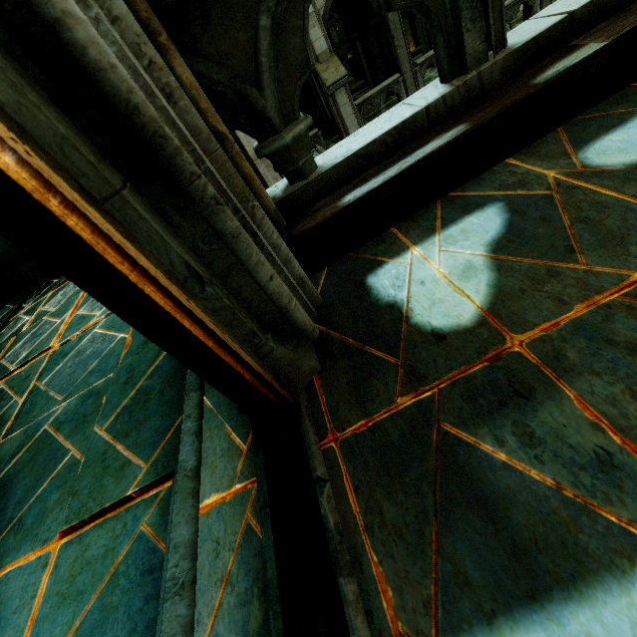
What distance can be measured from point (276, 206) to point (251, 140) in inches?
130

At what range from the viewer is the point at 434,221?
1.45 m

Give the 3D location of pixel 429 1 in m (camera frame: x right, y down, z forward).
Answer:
(0.46, -1.30, 1.32)

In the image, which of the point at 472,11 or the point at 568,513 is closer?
the point at 568,513

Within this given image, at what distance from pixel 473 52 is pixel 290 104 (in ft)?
2.79

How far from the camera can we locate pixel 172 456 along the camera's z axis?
145 centimetres

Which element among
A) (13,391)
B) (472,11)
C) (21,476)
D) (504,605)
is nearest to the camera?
(504,605)

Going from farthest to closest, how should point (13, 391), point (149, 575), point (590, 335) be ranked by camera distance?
point (13, 391) > point (149, 575) > point (590, 335)

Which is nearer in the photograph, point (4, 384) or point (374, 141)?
point (374, 141)

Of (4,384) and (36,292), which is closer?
(4,384)

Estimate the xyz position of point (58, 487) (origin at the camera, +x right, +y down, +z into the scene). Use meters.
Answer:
(-1.41, 0.91, 1.74)

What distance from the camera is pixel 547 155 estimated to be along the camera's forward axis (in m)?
1.38

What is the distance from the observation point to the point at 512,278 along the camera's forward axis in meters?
1.06

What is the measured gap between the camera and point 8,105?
605 mm

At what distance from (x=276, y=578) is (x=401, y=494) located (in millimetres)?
374

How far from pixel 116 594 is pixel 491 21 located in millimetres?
2704

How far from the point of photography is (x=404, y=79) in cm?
1337

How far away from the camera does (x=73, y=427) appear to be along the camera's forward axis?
6.79ft

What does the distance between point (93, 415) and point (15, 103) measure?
196 centimetres

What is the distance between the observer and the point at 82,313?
11.7 ft

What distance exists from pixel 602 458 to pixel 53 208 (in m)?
1.19

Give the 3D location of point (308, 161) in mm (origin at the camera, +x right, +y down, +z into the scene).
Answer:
(-48, -761, 1550)

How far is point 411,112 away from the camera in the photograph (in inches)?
58.6
